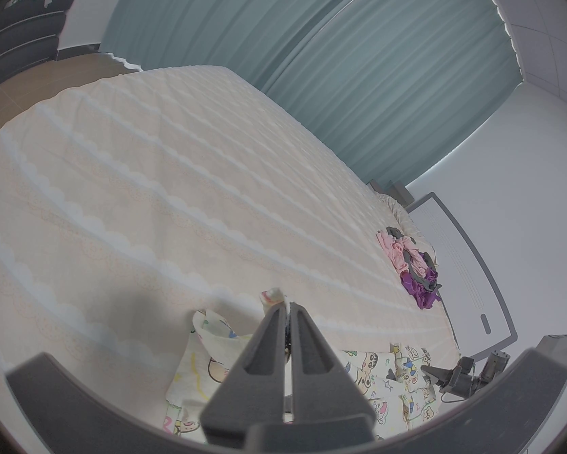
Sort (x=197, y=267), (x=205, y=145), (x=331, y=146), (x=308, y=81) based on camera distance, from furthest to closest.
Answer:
(x=331, y=146)
(x=308, y=81)
(x=205, y=145)
(x=197, y=267)

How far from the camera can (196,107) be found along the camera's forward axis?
33.5 cm

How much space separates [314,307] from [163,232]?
0.219m

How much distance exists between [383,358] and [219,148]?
1.696 ft

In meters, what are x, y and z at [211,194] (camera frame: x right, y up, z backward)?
(-0.101, 0.045, -0.236)

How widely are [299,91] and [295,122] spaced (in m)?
0.448

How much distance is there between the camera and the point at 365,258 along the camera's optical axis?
468 millimetres

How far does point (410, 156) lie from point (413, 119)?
39.7 centimetres

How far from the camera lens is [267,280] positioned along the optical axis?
0.219 metres

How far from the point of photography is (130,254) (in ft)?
0.428

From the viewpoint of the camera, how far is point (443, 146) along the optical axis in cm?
129.6

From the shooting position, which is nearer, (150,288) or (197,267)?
(150,288)

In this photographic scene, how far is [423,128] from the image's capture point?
47.42 inches

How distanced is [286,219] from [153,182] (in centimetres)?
21.8

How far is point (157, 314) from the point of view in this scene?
0.123 metres

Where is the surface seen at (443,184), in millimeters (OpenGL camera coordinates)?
(1636, 404, -1373)

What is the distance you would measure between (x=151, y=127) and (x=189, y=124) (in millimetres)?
86

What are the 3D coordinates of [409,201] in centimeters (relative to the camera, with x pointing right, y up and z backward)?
(132.5, 25.5, -159.4)

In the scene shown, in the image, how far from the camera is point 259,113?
1.921 feet

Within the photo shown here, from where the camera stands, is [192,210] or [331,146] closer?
[192,210]

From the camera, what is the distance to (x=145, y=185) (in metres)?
0.172

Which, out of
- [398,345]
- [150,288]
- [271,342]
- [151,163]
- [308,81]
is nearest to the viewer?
[271,342]
